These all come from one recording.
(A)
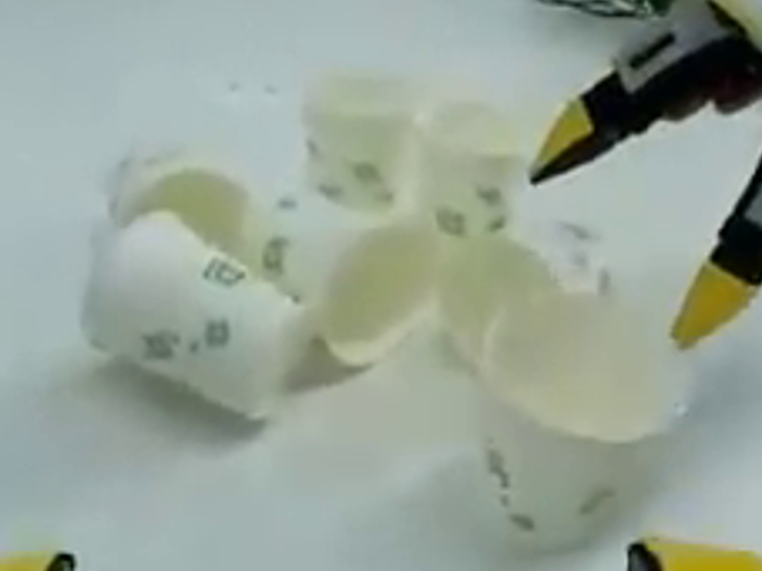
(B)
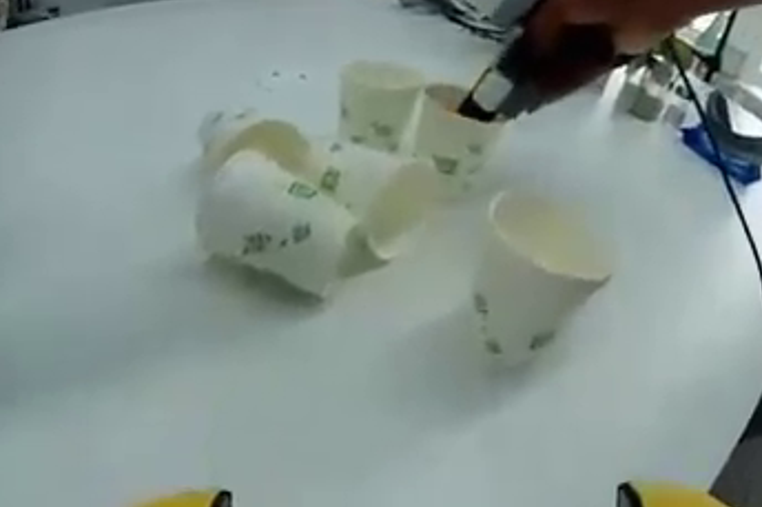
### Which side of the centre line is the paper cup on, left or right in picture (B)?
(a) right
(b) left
(a) right

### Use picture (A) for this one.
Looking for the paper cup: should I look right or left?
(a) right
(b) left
(b) left

